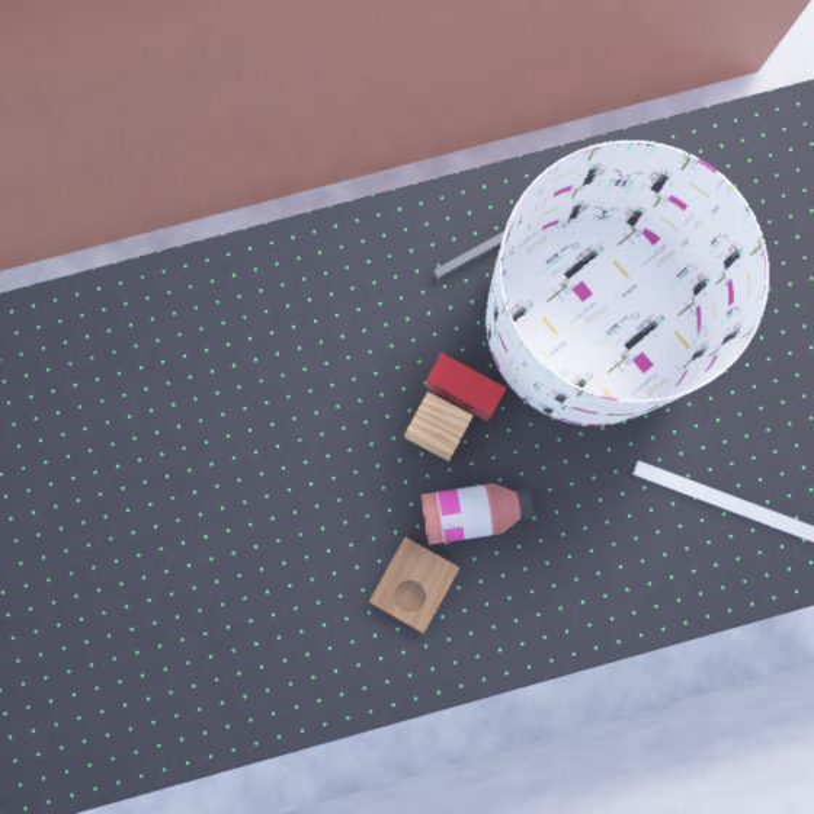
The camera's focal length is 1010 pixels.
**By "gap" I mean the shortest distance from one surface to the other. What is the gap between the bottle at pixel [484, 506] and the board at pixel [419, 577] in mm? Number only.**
7

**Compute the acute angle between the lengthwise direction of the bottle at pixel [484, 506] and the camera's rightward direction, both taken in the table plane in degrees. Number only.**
9

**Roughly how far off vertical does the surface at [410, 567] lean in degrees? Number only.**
90

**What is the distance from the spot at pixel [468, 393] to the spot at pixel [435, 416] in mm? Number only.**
42

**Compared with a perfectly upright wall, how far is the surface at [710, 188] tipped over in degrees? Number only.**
0

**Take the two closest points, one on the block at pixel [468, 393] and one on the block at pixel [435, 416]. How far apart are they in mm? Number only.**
7

